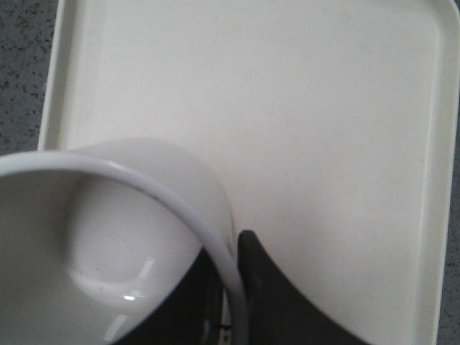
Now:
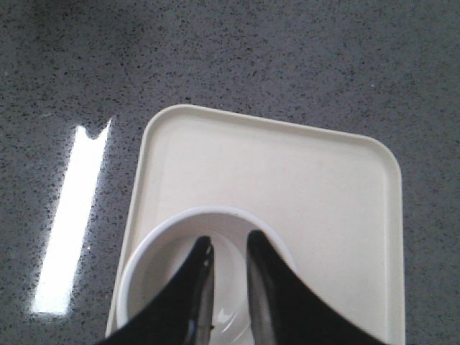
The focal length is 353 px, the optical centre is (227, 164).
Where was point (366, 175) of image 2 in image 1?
[412, 36]
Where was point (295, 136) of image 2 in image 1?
out of view
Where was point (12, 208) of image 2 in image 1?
out of view
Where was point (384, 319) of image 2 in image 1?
[415, 232]
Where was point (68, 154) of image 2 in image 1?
out of view
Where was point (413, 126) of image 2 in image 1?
out of view
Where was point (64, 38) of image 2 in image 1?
out of view
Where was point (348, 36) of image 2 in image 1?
out of view
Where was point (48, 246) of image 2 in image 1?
out of view
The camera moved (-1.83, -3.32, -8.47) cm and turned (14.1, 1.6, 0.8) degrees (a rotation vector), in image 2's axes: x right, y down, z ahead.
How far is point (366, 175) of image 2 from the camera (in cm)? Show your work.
Same point in image 1: (412, 36)
Lens distortion: small
Without the rotation = (412, 36) rotated by (-14.1, -1.6, -0.8) degrees = (389, 127)
Disparity in y = 127 − 175 = -48 px
Pixels from centre = 127 − 164 = -37 px
Depth = (focal length × move down − pixels from centre × move ahead) / disparity = (353 × (-3.32) − (-37) × (-8.47)) / (-48) = (-1171.96 − 313.39) / (-48) = -1485.35 / (-48) = 30.9 cm
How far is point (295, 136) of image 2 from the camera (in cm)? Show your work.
Same point in image 1: out of view, so can't triangulate
Depth by eye ≈ 30.8 cm
